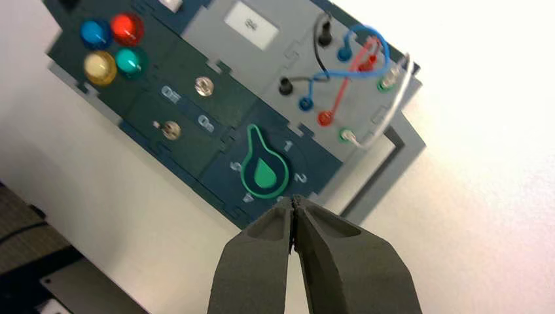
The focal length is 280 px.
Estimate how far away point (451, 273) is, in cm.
32.6
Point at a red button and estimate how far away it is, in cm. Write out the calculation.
Position in the image: (127, 29)
Opposite edges: (112, 29), (143, 29)
Size in the image = 143 - 112 = 31 px
Physical size ~ 2.8 cm
Distance from the camera = focal length * physical size / size in the image = 280 * 2.8 / 31 = 25.3 cm
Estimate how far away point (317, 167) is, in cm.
25.6
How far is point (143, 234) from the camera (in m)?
0.371
